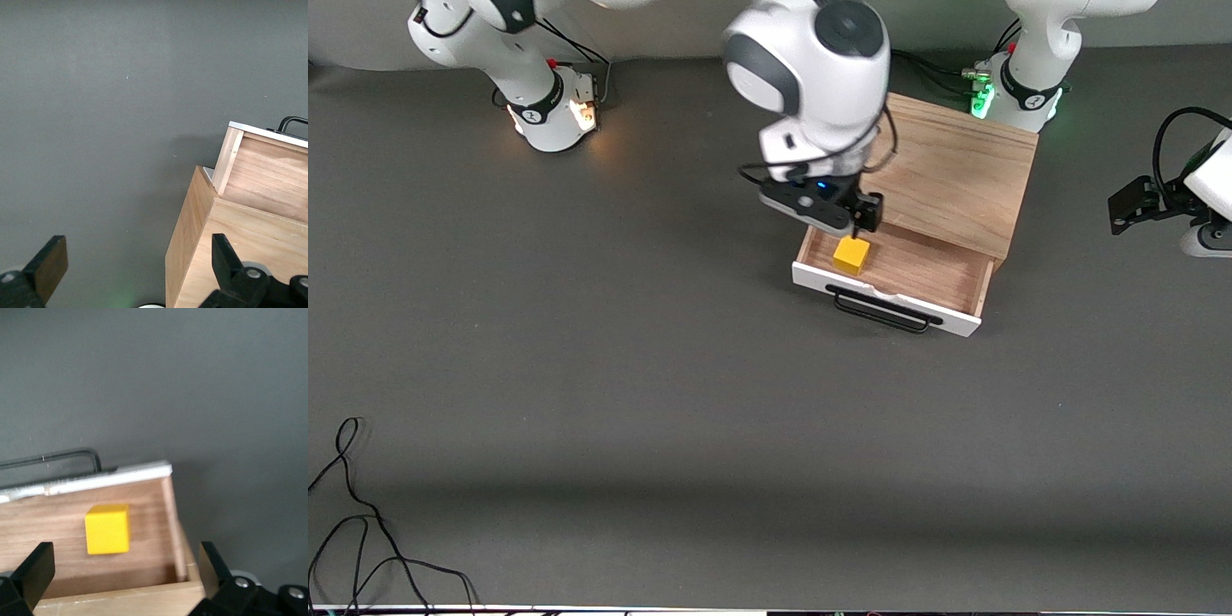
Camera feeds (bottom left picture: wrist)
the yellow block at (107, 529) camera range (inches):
11.5
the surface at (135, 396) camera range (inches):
17.4
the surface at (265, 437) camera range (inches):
18.2
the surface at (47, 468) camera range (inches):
17.6
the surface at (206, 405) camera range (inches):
17.8
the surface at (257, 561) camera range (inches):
19.1
